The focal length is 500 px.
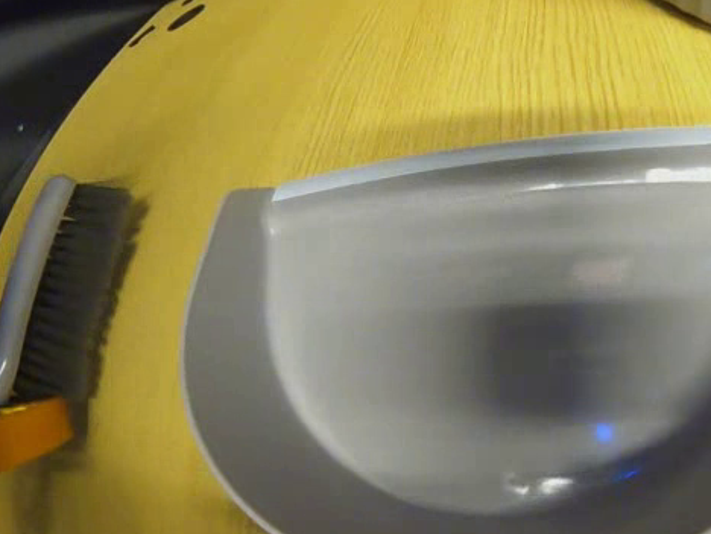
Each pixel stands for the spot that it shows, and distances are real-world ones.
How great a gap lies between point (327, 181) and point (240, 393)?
0.292ft

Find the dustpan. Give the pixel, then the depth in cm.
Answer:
(508, 344), 14.0 cm

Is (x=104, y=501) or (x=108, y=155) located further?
(x=108, y=155)

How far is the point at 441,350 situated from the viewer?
5.83 inches

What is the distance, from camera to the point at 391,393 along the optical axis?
0.488ft

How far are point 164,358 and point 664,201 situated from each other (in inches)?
8.67

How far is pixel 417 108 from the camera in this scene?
22.1 centimetres

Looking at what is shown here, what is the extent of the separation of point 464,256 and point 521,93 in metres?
0.105

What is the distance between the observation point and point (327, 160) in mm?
228

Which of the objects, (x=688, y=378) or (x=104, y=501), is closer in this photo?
(x=688, y=378)

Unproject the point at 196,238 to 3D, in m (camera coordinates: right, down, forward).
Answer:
(-0.083, -0.018, 0.244)

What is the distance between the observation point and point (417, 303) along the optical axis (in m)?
0.157

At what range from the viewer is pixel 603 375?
12.4cm

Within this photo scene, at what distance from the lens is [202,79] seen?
334 millimetres

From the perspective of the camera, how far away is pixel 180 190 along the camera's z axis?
27.1 cm

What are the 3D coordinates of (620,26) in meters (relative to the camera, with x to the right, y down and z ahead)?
(0.127, -0.152, 0.200)

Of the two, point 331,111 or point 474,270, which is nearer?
point 474,270

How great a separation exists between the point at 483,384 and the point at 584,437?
0.116 feet
